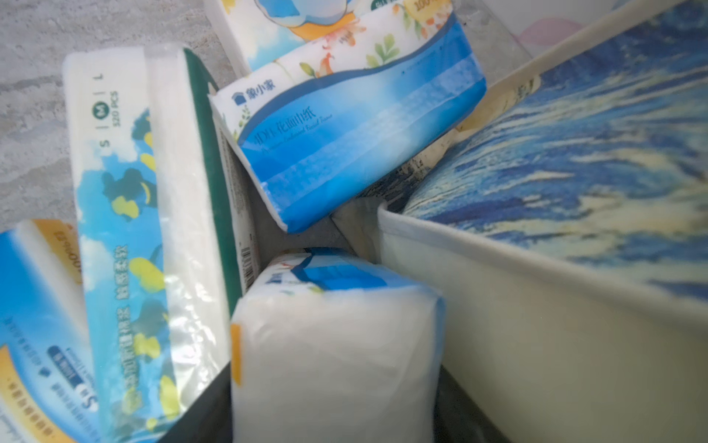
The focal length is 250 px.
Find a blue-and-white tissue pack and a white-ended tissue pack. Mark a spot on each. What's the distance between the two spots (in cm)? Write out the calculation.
Blue-and-white tissue pack: pixel (340, 109), depth ≈ 11.7 cm
White-ended tissue pack: pixel (337, 328), depth ≈ 6.3 cm
Offset in the image plane ≈ 7.5 cm
Depth offset = 11.7 − 6.3 = 5.4 cm
Total distance = √(offset in the image plane² + depth offset²) = √(7.5² + 5.4²) = 9.2 cm
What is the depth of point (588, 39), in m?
0.116
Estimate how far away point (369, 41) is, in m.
0.122
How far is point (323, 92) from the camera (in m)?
0.116
